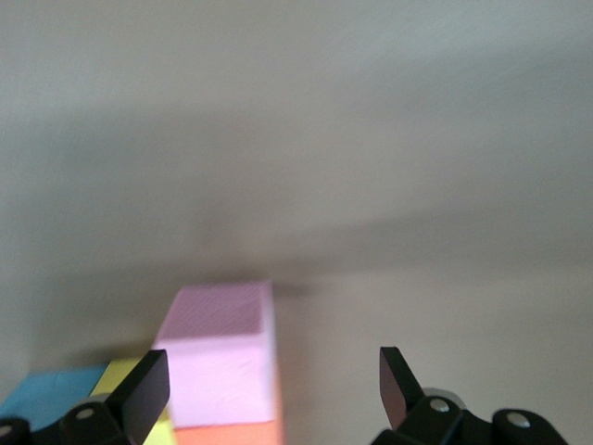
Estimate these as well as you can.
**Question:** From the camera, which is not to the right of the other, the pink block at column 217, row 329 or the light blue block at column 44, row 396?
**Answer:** the light blue block

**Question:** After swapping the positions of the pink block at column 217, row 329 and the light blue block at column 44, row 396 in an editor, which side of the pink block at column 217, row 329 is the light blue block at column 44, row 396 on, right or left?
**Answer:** right

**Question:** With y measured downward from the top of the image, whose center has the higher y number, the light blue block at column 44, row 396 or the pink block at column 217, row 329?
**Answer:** the light blue block

